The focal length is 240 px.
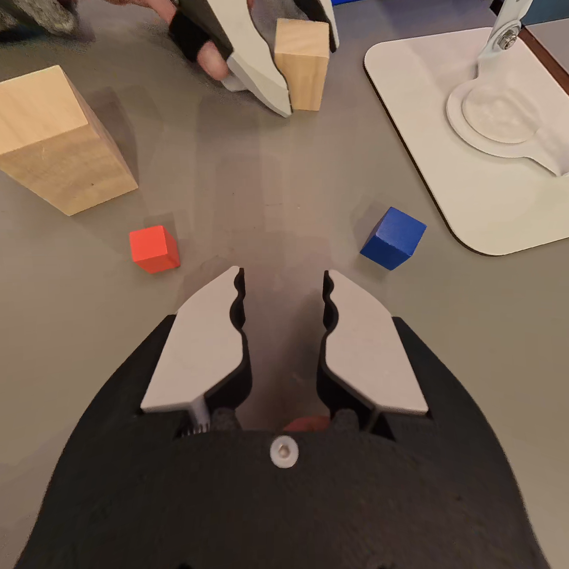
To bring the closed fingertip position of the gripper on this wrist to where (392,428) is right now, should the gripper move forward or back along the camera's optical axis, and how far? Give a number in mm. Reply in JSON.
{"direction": "back", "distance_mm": 87}

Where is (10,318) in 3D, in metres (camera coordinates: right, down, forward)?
(-0.167, 0.021, 0.146)

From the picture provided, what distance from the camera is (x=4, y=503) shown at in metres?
0.119

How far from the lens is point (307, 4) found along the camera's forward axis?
17.6 centimetres

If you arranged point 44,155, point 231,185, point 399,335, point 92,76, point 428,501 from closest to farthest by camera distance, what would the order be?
point 428,501
point 399,335
point 44,155
point 231,185
point 92,76

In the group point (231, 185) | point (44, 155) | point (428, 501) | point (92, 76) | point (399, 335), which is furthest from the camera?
point (92, 76)

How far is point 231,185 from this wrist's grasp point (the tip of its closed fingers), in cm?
8.6

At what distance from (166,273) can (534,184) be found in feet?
0.931

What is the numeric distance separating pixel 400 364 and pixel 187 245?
14.7 cm

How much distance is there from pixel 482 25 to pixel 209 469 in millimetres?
428

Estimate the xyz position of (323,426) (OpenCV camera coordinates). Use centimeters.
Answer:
(2.2, 8.0, 13.5)

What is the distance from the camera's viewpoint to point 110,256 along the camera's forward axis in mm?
160

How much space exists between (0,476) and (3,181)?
189 millimetres

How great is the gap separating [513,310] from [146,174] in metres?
0.277

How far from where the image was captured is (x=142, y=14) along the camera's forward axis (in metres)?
0.232

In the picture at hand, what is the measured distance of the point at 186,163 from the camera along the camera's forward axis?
0.184 meters

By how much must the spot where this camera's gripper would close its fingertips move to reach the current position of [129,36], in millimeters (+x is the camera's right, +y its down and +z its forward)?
(-145, -224, 77)

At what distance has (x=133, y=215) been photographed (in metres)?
0.170

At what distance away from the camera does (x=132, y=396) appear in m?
0.064

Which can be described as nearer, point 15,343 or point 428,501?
point 428,501

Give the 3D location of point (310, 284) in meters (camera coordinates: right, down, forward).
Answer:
(0.017, 0.000, 0.160)

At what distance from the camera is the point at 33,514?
4.67 inches

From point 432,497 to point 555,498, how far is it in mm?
165

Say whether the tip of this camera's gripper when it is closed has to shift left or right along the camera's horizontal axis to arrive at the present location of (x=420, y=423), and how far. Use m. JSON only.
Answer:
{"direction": "right", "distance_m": 0.034}

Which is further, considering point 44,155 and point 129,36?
point 129,36

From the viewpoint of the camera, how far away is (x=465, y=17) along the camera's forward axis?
0.827 ft

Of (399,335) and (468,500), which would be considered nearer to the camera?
(468,500)
